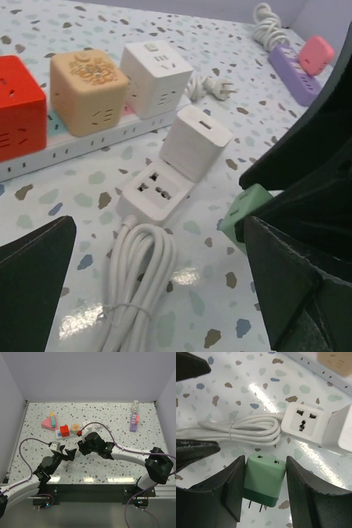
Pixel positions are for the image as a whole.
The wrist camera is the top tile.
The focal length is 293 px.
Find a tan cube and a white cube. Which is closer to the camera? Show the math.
Tan cube: pixel (88, 90), depth ~ 24.9 cm
White cube: pixel (155, 68), depth ~ 30.1 cm
Comparison: 24.9 < 30.1
Closer to the camera: tan cube
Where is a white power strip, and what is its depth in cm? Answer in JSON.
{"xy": [42, 153], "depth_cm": 27.2}
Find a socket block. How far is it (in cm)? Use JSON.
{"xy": [155, 191], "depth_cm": 27.9}
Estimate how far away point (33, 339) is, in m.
0.103
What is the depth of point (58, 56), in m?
0.261
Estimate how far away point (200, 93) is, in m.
0.427
